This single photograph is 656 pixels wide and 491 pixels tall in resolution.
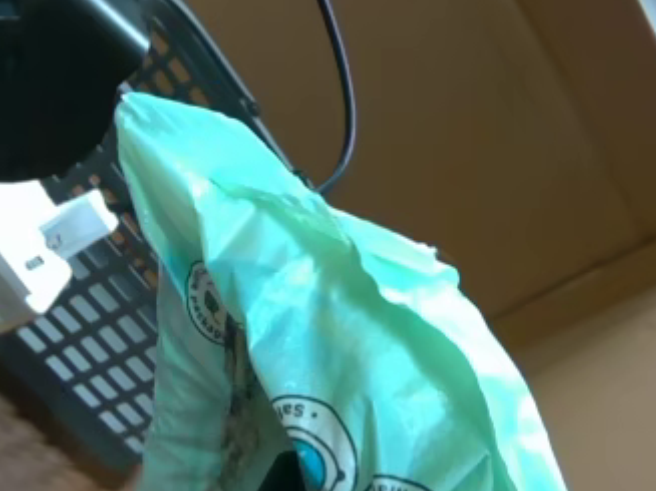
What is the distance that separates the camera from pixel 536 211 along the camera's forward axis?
3.098ft

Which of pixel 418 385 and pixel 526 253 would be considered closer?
pixel 418 385

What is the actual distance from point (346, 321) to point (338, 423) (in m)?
0.014

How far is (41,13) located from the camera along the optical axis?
0.171 meters

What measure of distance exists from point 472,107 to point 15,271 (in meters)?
0.754

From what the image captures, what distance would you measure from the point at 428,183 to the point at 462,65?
0.564 ft

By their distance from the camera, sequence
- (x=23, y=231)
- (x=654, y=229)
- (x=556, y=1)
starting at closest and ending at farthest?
(x=23, y=231) → (x=556, y=1) → (x=654, y=229)

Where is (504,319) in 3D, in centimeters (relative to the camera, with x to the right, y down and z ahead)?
(27.2, 11.4, 99.4)

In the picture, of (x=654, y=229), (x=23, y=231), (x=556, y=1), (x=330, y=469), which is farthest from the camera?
(x=654, y=229)

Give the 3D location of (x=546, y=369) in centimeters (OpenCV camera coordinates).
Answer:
(31.5, 17.9, 92.6)

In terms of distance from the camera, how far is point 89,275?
53.0cm

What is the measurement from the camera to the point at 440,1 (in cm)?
88.1

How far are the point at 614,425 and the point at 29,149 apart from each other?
773 millimetres

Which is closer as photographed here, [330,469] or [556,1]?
[330,469]

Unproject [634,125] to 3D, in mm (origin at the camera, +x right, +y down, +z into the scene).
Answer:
(429, -168, 895)

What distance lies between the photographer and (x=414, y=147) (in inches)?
36.84

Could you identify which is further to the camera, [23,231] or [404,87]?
[404,87]

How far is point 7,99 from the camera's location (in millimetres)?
184

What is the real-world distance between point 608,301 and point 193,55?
69.7 cm

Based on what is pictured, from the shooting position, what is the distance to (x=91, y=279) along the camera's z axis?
1.744 ft

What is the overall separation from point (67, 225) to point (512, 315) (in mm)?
807

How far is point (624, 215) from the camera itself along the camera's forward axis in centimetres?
93.0

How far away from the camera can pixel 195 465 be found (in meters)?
0.110
